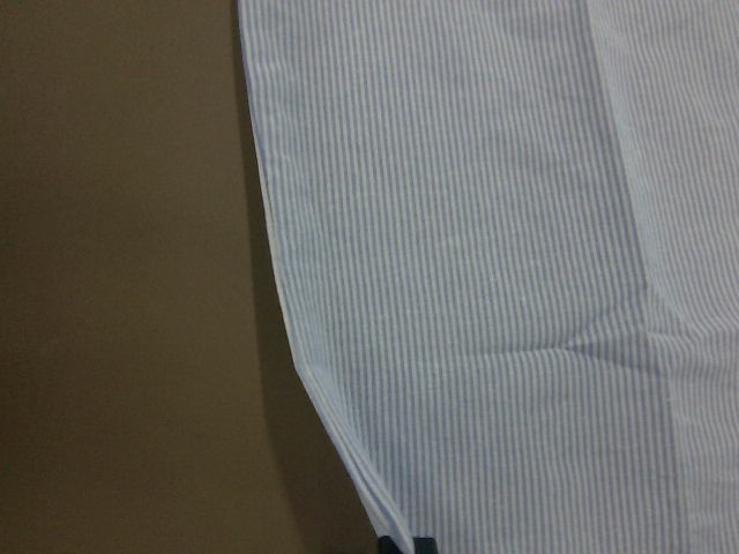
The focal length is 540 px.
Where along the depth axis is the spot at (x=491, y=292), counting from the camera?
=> 18.7 centimeters from the camera.
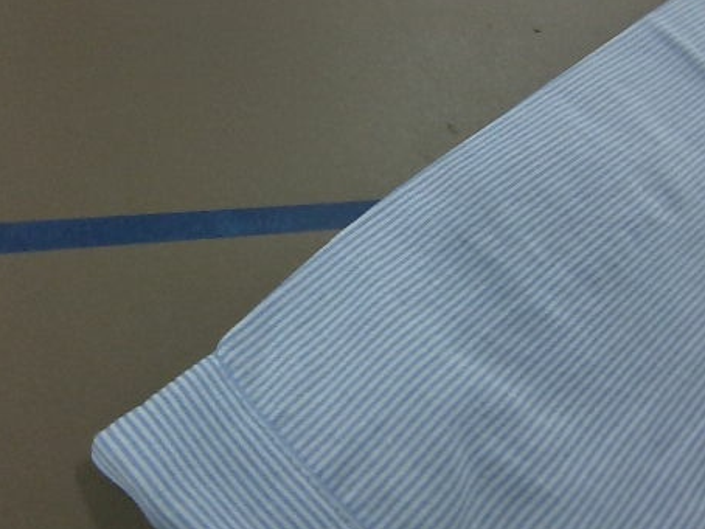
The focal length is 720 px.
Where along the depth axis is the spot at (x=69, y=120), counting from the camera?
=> 22.1 centimeters from the camera.
